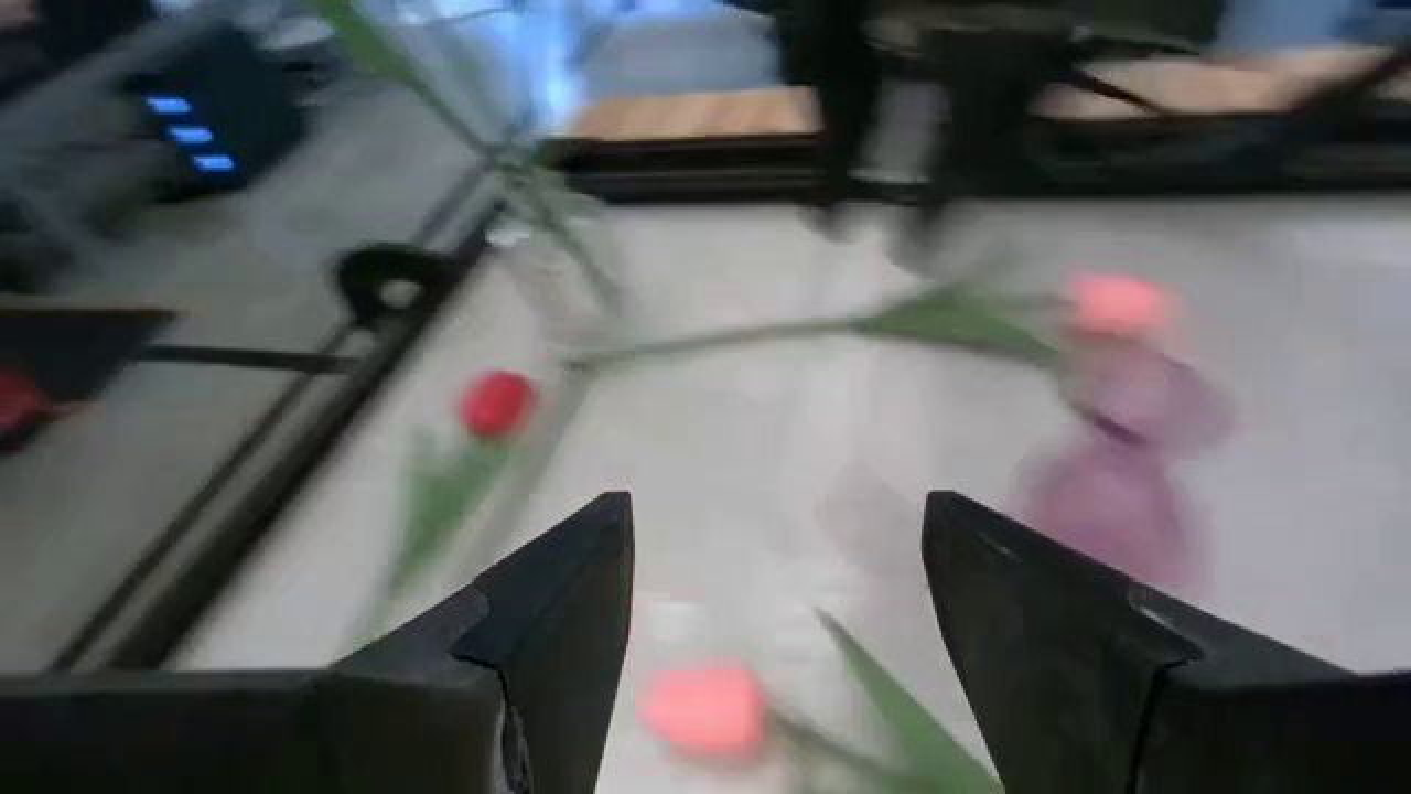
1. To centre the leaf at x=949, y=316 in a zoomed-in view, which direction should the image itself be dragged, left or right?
left
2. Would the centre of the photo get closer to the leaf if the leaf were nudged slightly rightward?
no
